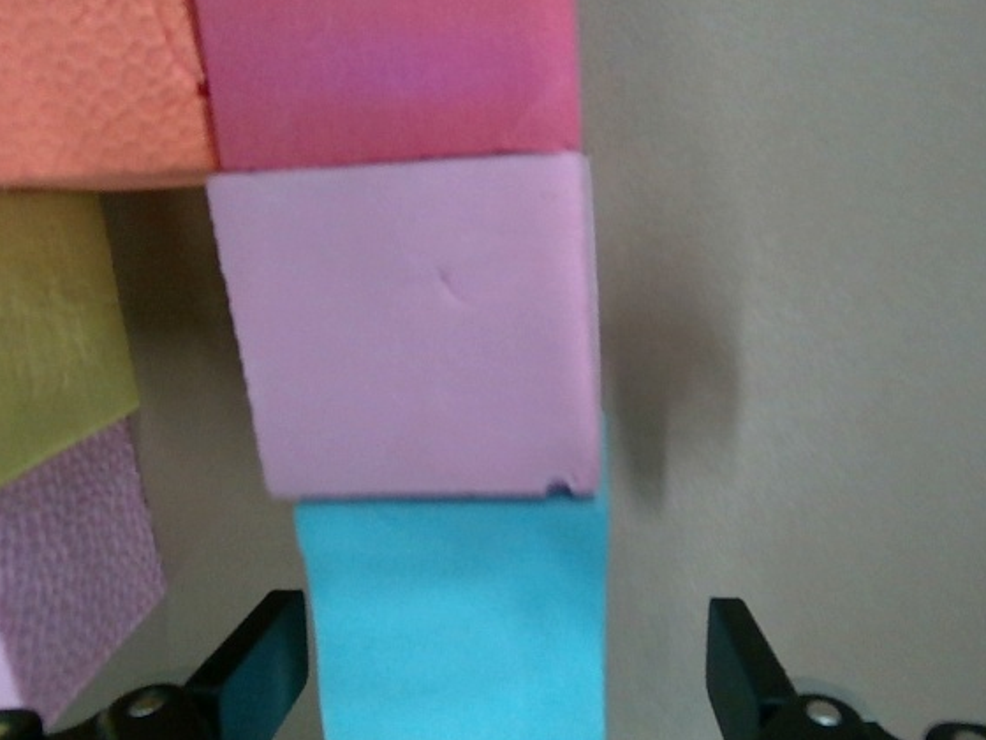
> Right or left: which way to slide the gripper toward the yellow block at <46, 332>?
left
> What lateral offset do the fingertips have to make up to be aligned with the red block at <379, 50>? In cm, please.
1.6 to the left
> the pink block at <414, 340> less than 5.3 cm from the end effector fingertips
no
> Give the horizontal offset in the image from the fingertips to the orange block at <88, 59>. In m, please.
0.063 to the left
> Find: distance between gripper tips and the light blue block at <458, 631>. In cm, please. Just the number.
3.1
